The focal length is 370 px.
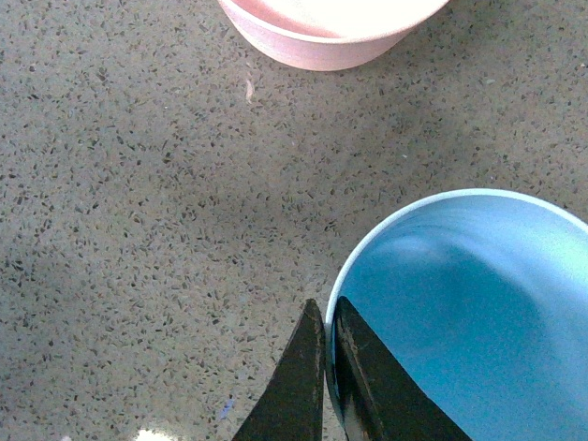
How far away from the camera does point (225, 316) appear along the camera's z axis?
16.6cm

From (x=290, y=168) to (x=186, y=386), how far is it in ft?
0.354

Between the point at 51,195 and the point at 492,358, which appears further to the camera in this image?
the point at 51,195

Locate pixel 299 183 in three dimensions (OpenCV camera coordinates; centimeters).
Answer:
(0.2, -1.7, 17.5)

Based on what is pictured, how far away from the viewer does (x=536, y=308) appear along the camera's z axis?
119 millimetres

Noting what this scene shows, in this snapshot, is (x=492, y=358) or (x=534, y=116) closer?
(x=492, y=358)

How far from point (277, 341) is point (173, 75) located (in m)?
0.134

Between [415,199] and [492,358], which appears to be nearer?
[492,358]

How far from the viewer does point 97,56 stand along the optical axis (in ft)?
0.584

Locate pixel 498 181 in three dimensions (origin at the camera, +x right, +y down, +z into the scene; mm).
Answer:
(100, -19, 180)

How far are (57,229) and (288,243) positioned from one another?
0.104m

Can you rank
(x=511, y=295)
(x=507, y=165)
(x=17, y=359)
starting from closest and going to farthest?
(x=511, y=295) → (x=17, y=359) → (x=507, y=165)

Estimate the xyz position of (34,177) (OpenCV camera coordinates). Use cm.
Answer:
(-11.8, -2.0, 16.9)

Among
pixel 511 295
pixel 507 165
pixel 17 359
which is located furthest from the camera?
pixel 507 165

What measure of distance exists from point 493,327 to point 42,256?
18.9 cm

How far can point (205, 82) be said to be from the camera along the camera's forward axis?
179mm

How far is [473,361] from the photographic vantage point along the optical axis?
0.135 metres

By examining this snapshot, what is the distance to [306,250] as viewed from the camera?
171 mm

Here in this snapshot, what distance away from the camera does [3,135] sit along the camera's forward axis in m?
0.171

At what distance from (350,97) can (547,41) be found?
109 mm

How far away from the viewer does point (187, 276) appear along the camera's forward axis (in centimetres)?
16.7

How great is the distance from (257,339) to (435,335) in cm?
7.6

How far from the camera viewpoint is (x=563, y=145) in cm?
18.4
